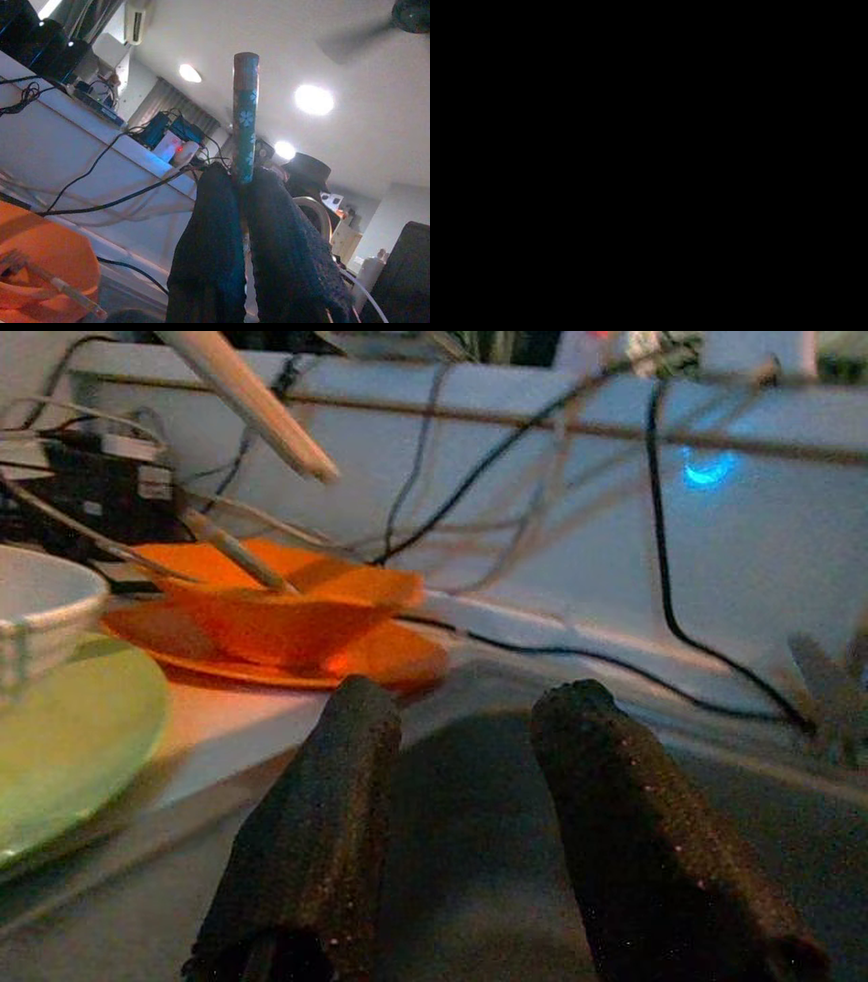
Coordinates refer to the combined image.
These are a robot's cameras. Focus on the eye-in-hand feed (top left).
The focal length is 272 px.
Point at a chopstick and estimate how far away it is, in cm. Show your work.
Pixel: (244, 114)
Edges: (243, 184), (246, 53)
Span in the image = sqrt((246 - 243)**2 + (184 - 53)**2) = 131 px
Real span ~ 4.1 cm
Distance from the camera = focal length * real span / span in the image = 272 * 4.1 / 131 = 8.5 cm
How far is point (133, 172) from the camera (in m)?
0.52
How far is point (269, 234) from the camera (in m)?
0.07
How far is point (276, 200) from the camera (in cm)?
7.5
